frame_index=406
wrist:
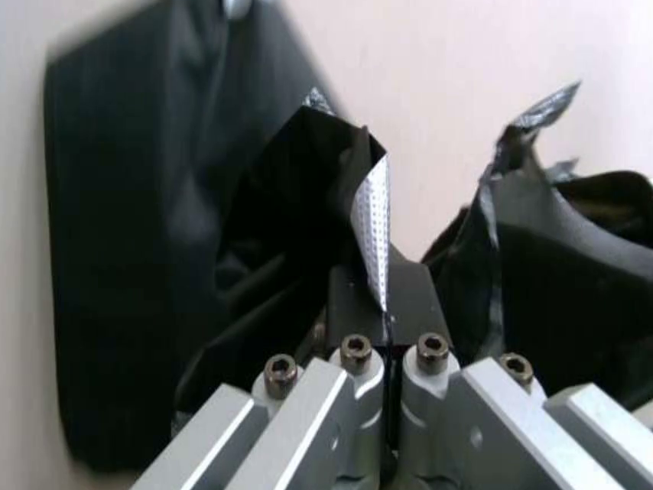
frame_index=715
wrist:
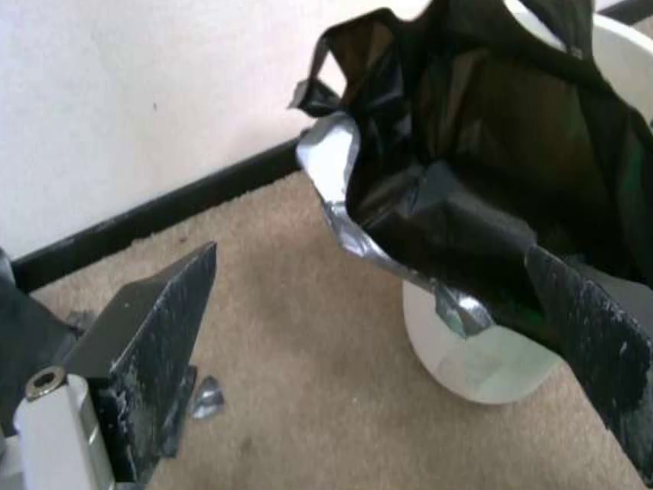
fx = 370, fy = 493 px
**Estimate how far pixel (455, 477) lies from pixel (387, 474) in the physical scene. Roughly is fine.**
8 cm.

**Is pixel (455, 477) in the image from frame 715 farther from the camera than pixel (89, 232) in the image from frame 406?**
Yes.

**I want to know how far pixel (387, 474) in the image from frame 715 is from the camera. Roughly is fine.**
45 cm.

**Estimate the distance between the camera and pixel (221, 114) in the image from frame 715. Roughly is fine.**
56 cm.

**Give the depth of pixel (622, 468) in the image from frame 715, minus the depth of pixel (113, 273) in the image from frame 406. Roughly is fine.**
10 cm.

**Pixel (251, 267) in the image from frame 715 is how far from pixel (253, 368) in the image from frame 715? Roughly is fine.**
12 cm.

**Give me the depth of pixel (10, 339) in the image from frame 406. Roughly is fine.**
33 cm.

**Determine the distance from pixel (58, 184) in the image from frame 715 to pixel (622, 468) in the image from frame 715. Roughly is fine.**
78 cm.

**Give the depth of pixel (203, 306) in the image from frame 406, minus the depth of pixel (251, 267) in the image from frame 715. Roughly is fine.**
-23 cm.

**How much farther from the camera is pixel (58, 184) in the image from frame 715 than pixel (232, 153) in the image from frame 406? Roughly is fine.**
17 cm.

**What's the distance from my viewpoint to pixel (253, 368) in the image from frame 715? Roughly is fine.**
52 cm.

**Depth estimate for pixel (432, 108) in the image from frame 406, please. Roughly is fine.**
53 cm.

